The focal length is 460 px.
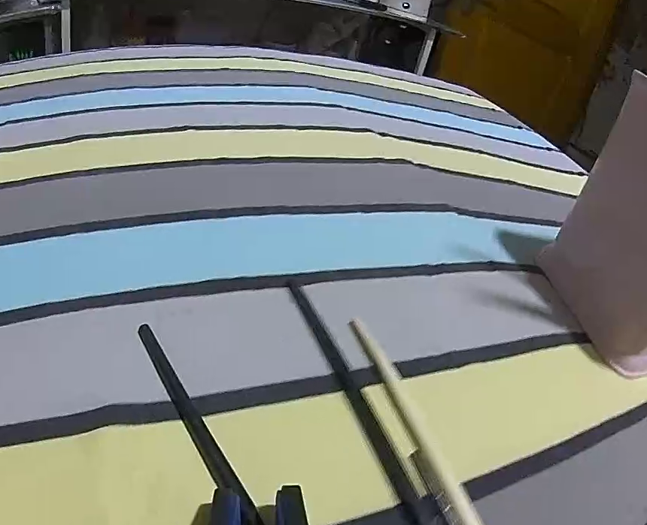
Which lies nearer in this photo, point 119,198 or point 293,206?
point 119,198

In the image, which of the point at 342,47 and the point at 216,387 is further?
the point at 342,47

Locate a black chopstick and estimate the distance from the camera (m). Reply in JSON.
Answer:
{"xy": [190, 407], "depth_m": 0.136}

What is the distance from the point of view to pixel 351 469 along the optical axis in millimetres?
133

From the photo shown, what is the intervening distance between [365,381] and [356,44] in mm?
1646

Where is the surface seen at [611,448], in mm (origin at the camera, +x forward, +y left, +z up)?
(171, -136, -73)

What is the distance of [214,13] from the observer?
1.336 m

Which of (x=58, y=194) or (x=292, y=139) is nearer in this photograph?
(x=58, y=194)

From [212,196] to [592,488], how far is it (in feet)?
0.732

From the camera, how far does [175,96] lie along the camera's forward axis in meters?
0.342

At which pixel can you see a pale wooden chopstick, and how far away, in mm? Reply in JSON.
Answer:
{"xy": [423, 445], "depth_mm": 146}

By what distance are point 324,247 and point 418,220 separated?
7.2cm

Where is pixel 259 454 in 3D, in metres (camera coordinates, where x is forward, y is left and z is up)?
(0.130, 0.019, -0.057)

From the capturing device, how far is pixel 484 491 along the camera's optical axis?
139mm

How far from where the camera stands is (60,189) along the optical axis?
214 mm

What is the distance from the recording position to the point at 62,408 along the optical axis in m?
0.123

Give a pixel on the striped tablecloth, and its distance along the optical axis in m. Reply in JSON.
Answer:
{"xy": [40, 279], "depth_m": 0.163}

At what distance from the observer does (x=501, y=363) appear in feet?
0.624

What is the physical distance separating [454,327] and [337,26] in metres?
1.565

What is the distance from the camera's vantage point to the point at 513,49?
1528mm
